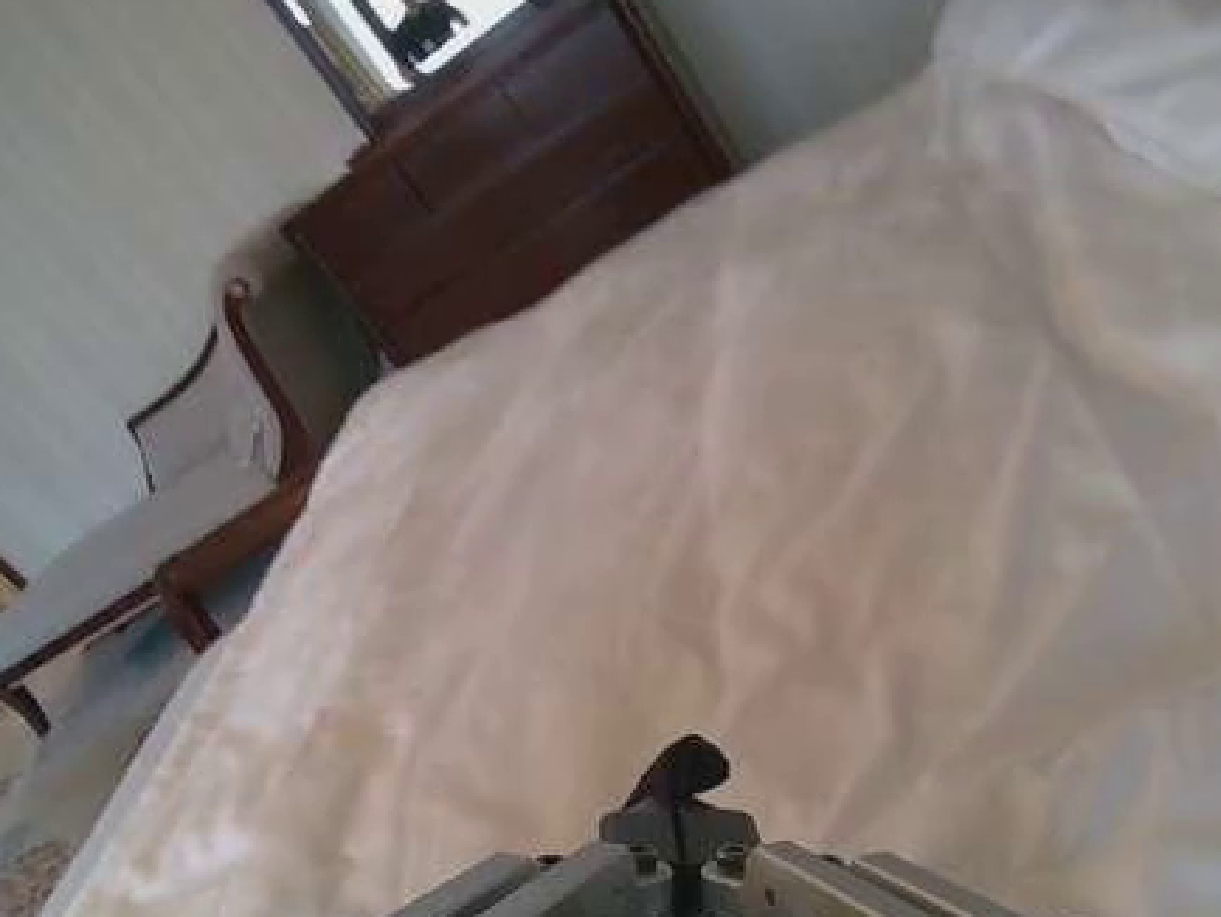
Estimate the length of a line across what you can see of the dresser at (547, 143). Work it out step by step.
Real span: about 109.9 cm
Opposite edges: (340, 280), (669, 64)
Apparent span = sqrt((669 - 340)^2 + (280 - 64)^2) = 394 px
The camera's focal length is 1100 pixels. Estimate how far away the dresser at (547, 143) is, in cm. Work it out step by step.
Depth = focal length * real span / apparent span = 1100 * 109.9 / 394 = 306.8 cm
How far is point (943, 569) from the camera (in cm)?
60.6
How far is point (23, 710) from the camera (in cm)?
387.8
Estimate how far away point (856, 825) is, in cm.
50.3
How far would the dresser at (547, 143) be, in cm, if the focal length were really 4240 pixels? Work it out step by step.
Depth = focal length * real span / apparent span = 4240 * 109.9 / 394 = 1182.7 cm
